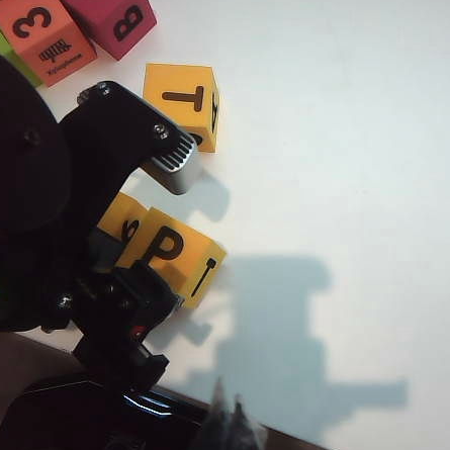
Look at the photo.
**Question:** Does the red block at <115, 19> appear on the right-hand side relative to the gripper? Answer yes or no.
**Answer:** No.

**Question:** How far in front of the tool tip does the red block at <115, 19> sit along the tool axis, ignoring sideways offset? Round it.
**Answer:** Roughly 34cm.

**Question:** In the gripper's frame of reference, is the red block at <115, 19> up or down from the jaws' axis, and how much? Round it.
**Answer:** 4cm up.

